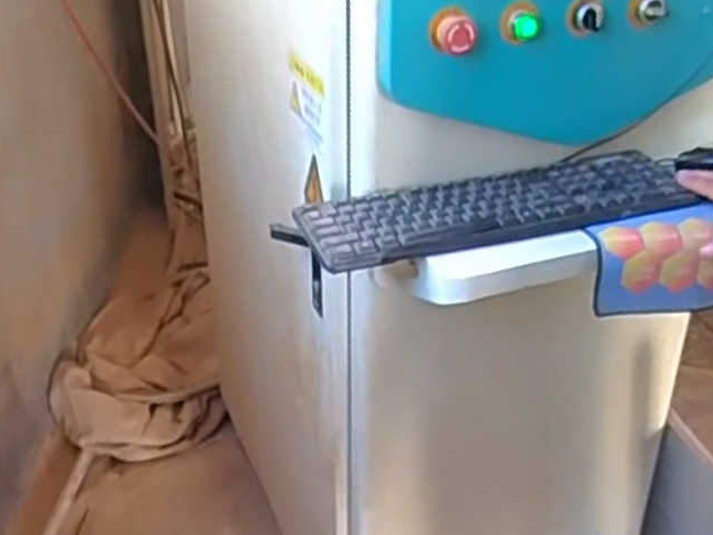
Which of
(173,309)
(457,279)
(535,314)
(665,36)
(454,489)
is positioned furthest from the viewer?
(173,309)

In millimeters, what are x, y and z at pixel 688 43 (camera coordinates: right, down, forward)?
(365, -246, 968)

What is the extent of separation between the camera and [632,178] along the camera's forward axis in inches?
38.38

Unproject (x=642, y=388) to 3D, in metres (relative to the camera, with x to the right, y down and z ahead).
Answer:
(0.419, 0.177, 1.287)

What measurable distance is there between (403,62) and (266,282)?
0.582m

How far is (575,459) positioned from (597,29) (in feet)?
2.238

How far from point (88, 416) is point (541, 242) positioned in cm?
145.3

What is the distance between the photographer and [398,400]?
1.118 m

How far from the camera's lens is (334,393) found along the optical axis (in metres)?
1.173

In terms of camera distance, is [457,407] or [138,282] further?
[138,282]

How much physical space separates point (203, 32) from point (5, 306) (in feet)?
2.531

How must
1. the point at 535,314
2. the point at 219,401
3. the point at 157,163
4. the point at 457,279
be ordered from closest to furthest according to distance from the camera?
the point at 457,279
the point at 535,314
the point at 219,401
the point at 157,163

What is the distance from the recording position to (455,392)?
3.771 feet

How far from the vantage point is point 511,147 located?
0.983 meters

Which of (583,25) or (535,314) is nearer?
(583,25)

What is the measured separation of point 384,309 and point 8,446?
1114 millimetres

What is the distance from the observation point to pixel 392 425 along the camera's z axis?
1138 millimetres

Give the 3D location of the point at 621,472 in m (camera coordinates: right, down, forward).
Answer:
(0.419, 0.324, 1.389)

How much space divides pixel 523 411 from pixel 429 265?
1.450ft

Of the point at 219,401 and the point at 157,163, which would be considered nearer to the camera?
the point at 219,401

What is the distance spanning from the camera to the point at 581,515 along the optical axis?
140.8 centimetres

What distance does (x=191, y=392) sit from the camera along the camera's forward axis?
2.147m

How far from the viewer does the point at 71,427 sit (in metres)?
2.033
